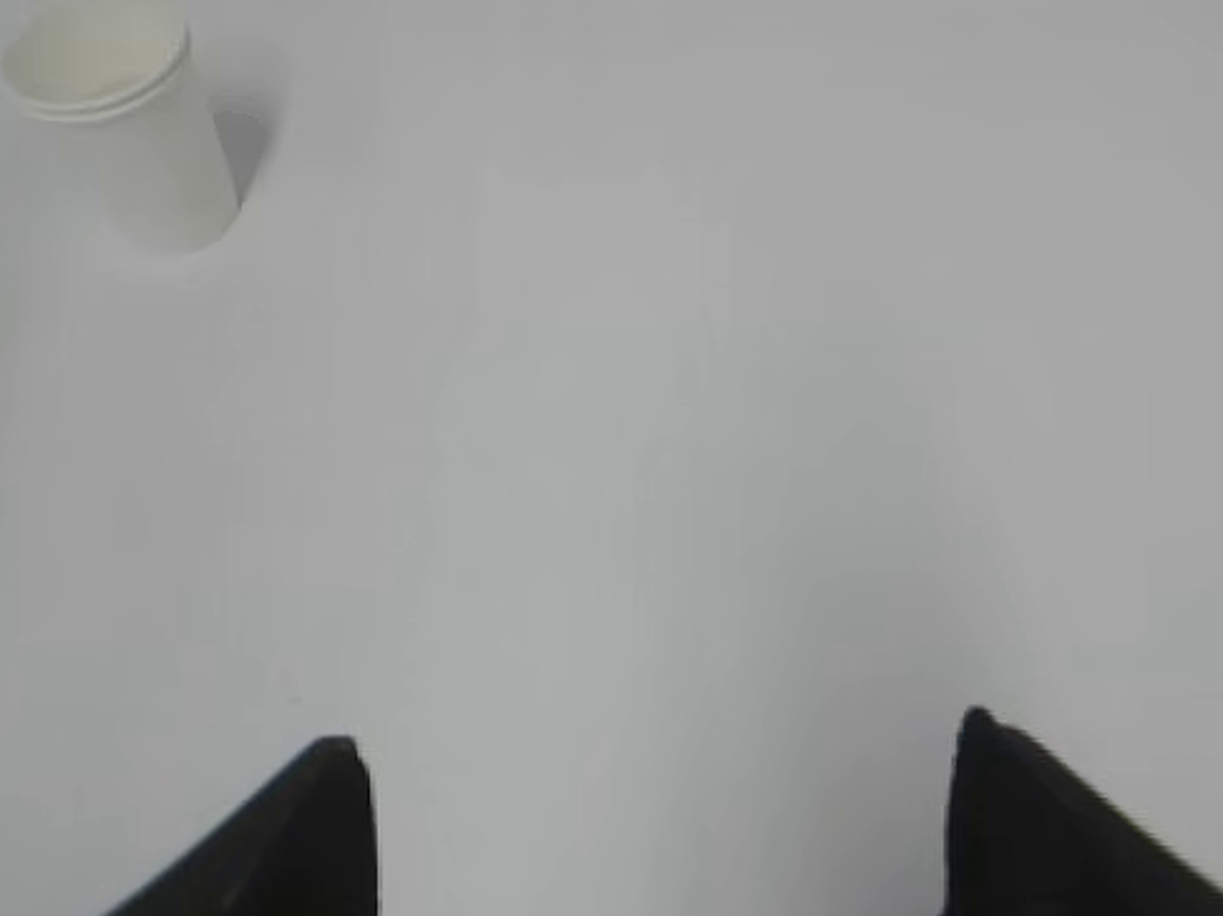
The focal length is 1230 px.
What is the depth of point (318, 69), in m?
0.592
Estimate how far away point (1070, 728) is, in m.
0.406
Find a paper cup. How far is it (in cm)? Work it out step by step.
Location: (96, 69)
Opposite edges: (80, 166), (190, 73)
Span in pixels = sqrt((190 - 80)^2 + (166 - 73)^2) = 144 px
True span: about 5.7 cm
Distance = focal length * true span / span in pixels = 1230 * 5.7 / 144 = 48.7 cm
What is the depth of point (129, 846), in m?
0.397
